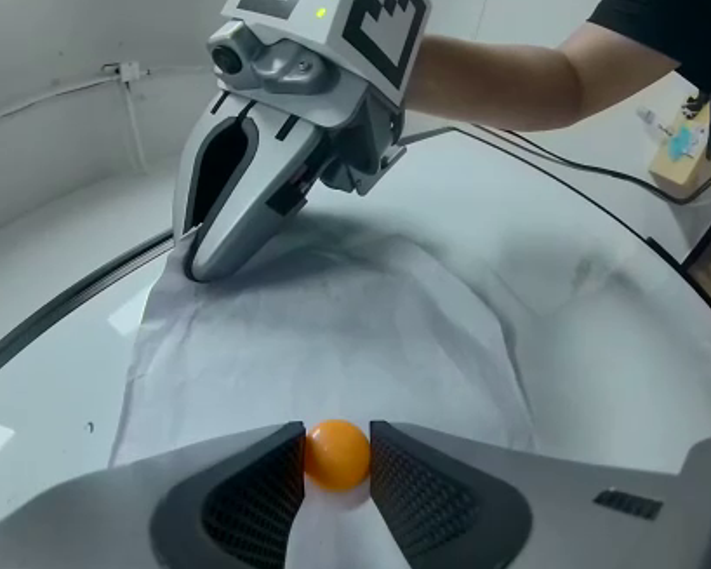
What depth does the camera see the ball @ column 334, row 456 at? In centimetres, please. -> 10.4 cm
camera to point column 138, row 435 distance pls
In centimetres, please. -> 8.1 cm
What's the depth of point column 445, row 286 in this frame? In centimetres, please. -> 17.8 cm
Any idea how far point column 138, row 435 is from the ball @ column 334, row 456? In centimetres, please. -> 8.7 cm
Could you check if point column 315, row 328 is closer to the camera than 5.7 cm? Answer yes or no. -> no
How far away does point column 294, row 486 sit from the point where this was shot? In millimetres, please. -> 92 mm
